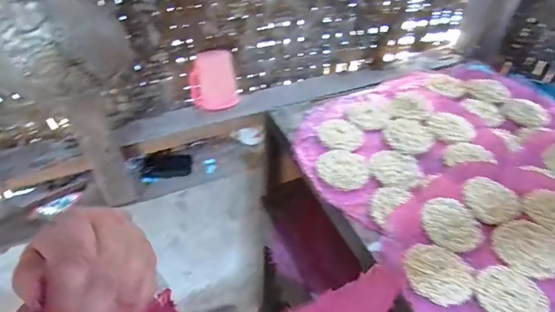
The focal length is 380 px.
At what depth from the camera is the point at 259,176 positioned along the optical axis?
859 millimetres

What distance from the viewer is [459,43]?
3.526 ft

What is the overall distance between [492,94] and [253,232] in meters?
0.66

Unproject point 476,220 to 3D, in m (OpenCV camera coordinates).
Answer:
(0.275, 0.090, 0.522)

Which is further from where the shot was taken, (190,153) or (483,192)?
(190,153)

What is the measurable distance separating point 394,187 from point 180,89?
535 millimetres

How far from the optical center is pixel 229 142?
38.20 inches

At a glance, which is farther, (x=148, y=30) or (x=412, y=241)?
(x=148, y=30)

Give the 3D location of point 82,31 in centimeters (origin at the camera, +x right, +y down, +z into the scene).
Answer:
(-24.8, -15.8, 47.9)

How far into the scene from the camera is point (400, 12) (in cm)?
96.5

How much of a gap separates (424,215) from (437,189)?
53 mm

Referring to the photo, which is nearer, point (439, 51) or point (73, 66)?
point (73, 66)

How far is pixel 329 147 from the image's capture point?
0.62m

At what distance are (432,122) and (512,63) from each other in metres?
0.57

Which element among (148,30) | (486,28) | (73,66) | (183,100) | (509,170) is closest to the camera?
(73,66)

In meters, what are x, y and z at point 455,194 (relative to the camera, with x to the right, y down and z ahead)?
(0.259, 0.055, 0.547)

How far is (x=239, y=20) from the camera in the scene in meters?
0.83

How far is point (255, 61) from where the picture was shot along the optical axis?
2.952 feet

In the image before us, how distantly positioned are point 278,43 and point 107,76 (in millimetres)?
440

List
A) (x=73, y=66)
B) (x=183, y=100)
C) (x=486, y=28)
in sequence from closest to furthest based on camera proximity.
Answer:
(x=73, y=66) < (x=183, y=100) < (x=486, y=28)

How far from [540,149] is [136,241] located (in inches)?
26.45

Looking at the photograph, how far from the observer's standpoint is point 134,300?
0.20 m

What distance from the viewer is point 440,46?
1060 millimetres
